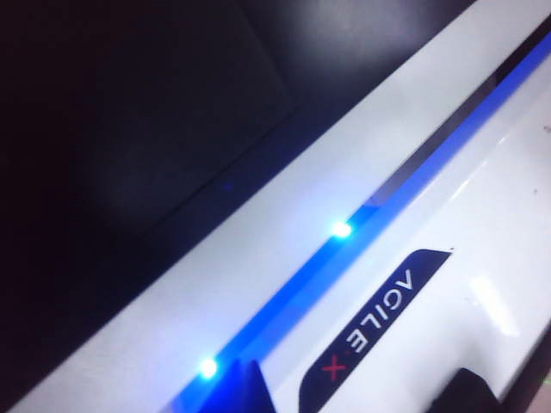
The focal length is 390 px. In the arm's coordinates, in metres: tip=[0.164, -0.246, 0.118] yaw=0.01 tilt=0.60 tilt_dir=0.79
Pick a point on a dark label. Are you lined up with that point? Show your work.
Dark label: at (379, 322)
Going straight down, the gripper lands at: (170, 266)
Error right in the picture ≈ 0.129 m
Error up in the picture ≈ -0.048 m
Picture right, in the arm's axes = (cos(yaw), sin(yaw)) = (cos(0.01), sin(0.01)) = (1.000, 0.010)
Picture up, in the arm's axes = (-sin(yaw), cos(yaw)) = (-0.010, 1.000)
Move = error right × picture right + error up × picture up = 0.129 × (1.000, 0.010) + (-0.048) × (-0.010, 1.000) = (0.129, -0.047) m
Goal = tip + move = (0.164, -0.246) + (0.129, -0.047) = (0.293, -0.293) m
Distance to move = √(0.129² + (-0.047)²) = 0.137 m
Lined up (within 0.02 m)? 0.137 ≥ 0.02, so no
